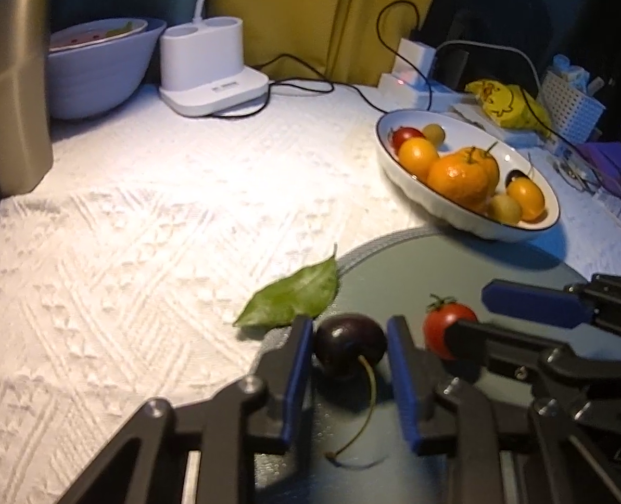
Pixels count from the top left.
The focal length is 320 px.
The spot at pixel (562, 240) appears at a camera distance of 23.2 centimeters.
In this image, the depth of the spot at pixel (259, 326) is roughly 14.2 centimeters.
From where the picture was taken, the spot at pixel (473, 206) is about 18.1 centimeters away.
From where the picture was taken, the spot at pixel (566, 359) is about 7.5 centimeters away.
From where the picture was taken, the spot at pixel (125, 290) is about 14.0 centimeters away.
